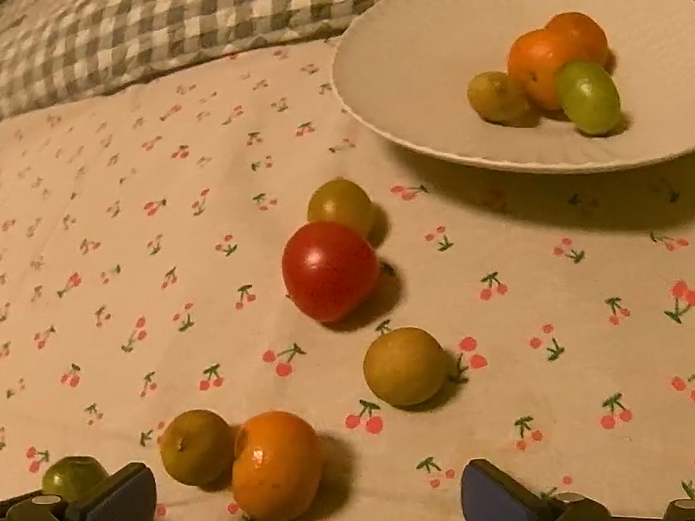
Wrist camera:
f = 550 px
[request] Which would survive longer if the image were gradually cropped from the left: the brown fruit @ (404, 364) or the yellow-brown fruit @ (197, 445)?
[reply] the brown fruit
[request] If each object's y is its pixel distance from the top edge of the image, which is farther from zero, the red tomato @ (329, 269) or the yellow-brown fruit @ (197, 445)?
[reply] the yellow-brown fruit
[request] If someone viewed this photo upside down, would the brown fruit @ (404, 364) look higher than the red tomato @ (329, 269) to them?
[reply] yes
[request] Which side of the photo is the yellow-brown fruit @ (197, 445) on, left or right?
[reply] left
[request] Placing a thin print of this photo face down on a lightbox and looking down through the paper, which side would the white plate @ (678, 51) appear on: right or left?
[reply] left
